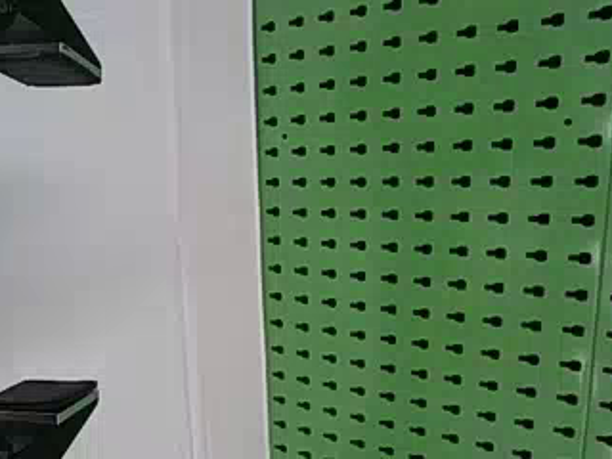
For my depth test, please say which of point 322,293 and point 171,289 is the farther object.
Point 322,293 is further.
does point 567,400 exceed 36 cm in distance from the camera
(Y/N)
Y
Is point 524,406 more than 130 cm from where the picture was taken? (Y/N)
N
